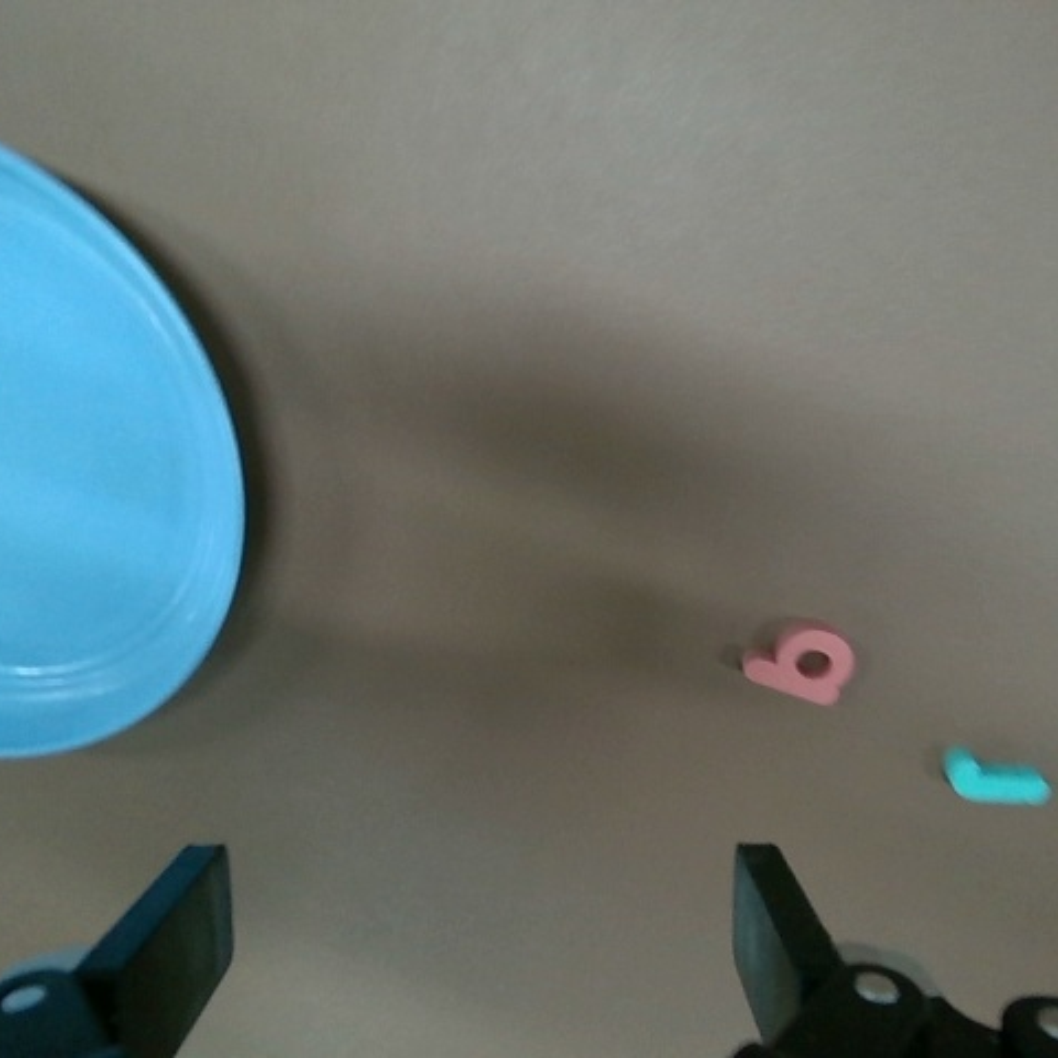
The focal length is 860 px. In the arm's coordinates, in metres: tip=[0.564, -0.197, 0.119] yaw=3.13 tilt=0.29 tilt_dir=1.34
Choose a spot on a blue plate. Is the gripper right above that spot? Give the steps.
Blue plate: at (14, 439)
Going straight down, the gripper lands at: (530, 588)
Error right in the picture ~ -0.164 m
Error up in the picture ~ 0.051 m
Picture right, in the arm's axes = (cos(yaw), sin(yaw)) = (cos(3.13), sin(3.13)) = (-1.000, 0.012)
Picture up, in the arm's axes = (-sin(yaw), cos(yaw)) = (-0.012, -1.000)
Move = error right * picture right + error up * picture up = -0.164 * (-1.000, 0.012) + 0.051 * (-0.012, -1.000) = (0.163, -0.053) m
Goal = tip + move = (0.564, -0.197) + (0.163, -0.053) = (0.727, -0.250) m
Distance to move = sqrt(0.163**2 + (-0.053)**2) = 0.171 m
Lined up (within 0.02 m)? 0.171 >= 0.02, so no
